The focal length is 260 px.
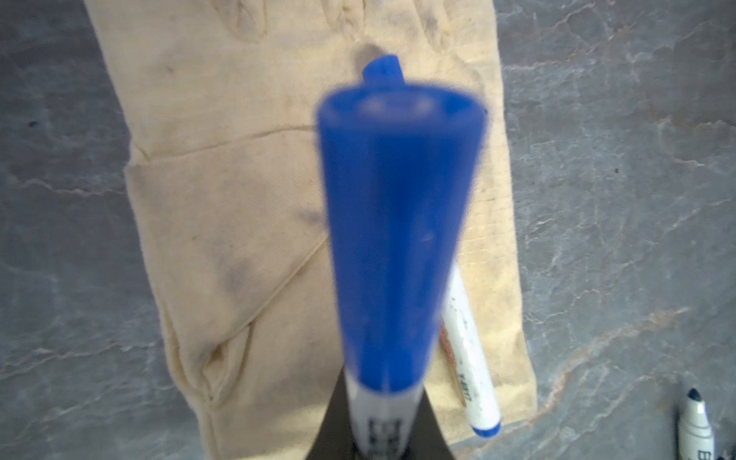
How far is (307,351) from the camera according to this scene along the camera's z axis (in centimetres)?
9.6

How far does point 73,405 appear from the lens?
0.086 meters

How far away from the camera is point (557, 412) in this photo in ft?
0.443

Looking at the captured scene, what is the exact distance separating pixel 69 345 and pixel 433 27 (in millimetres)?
159

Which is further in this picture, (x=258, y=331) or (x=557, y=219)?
(x=557, y=219)

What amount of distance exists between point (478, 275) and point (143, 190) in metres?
0.121

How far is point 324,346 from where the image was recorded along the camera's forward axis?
0.320 feet

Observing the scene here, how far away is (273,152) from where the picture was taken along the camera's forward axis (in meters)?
0.086

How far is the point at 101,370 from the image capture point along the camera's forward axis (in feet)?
0.286

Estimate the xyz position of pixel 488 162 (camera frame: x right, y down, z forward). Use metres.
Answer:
(0.046, -0.024, 0.104)

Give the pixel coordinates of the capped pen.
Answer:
[397, 238]

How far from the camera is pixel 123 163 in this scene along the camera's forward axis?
84 mm

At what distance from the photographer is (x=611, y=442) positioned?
146 mm

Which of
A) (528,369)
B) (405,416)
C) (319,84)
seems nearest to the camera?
(405,416)

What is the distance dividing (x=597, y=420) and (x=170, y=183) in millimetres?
225

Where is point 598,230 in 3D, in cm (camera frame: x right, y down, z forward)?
(11.5, 0.2, 13.2)

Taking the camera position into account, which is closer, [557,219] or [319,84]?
[319,84]
